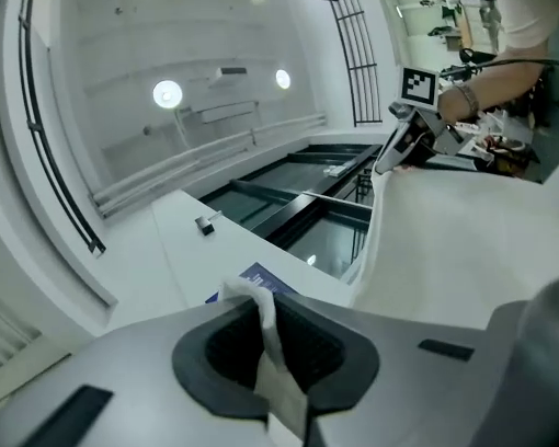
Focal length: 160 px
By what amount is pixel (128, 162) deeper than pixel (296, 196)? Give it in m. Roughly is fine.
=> 0.5
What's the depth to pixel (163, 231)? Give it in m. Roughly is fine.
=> 1.3
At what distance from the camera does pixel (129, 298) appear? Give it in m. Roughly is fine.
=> 0.7
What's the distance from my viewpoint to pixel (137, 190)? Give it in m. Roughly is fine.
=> 2.3
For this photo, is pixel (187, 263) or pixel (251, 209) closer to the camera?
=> pixel (187, 263)
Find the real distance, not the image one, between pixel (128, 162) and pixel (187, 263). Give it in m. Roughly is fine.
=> 3.3
